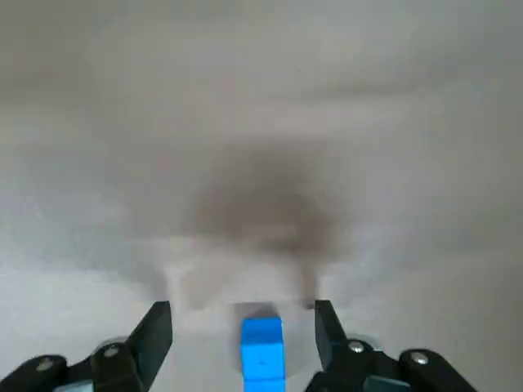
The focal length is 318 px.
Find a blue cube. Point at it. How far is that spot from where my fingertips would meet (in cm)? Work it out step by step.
Where the fingertips would meet: at (245, 308), depth ≈ 15.6 cm
Blue cube: at (263, 351), depth ≈ 14.2 cm
Ahead = object depth − fingertip depth = 14.2 − 15.6 = -1.4 cm
Right of the fingertips ≈ 0.9 cm
Down from the fingertips ≈ 1.5 cm
Total distance = √(ahead² + right² + down²) = √((-1.4)² + 0.9² + 1.5²) = 2.2 cm
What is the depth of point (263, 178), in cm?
14.7
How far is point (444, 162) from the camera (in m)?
0.146
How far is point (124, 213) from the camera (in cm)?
15.0
